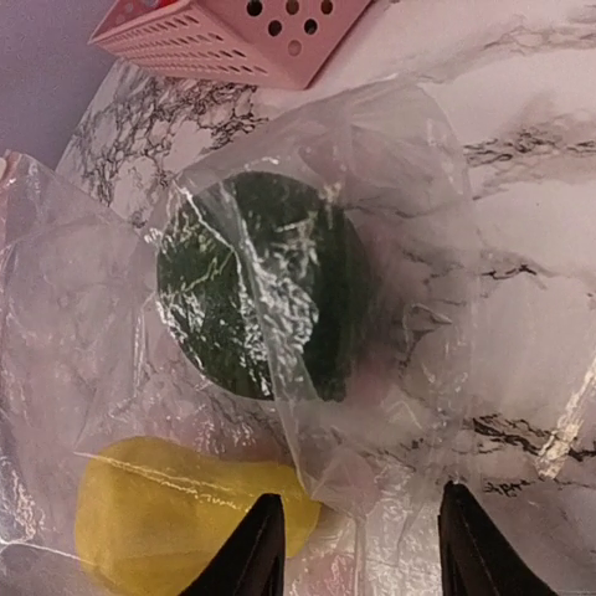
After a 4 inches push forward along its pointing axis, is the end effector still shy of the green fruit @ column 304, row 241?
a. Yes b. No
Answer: b
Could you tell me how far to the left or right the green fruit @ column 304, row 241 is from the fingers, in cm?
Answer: Left 1.4 centimetres
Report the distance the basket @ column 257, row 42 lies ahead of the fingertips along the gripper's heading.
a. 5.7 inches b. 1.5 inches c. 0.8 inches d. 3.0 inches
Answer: a
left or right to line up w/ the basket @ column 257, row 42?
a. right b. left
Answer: b
